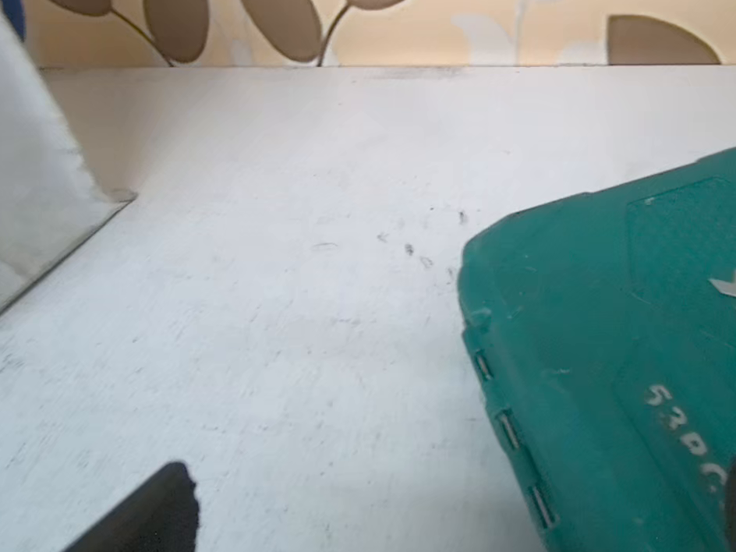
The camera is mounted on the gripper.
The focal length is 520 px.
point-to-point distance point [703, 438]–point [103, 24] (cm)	58.5
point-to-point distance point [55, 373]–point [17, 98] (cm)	14.2
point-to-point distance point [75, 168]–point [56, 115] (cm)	3.1
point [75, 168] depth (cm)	33.8
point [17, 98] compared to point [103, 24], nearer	point [17, 98]
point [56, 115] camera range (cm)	32.3
